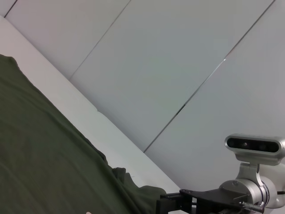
Which has the larger depth value, the shirt at pixel (36, 155) or point (46, 66)?

Point (46, 66).

Distance of the shirt at pixel (36, 155) relative to point (72, 23)? No need to be exact.

Approximately 758 mm.

distance camera point (220, 79)
No need to be exact.

Approximately 856 mm.

How far does point (227, 74) lie from the point of view of this shot? No need to be exact.

Approximately 851 mm.

Point (221, 30) is how far from point (132, 60)? No need to be exact.

Approximately 306 mm.

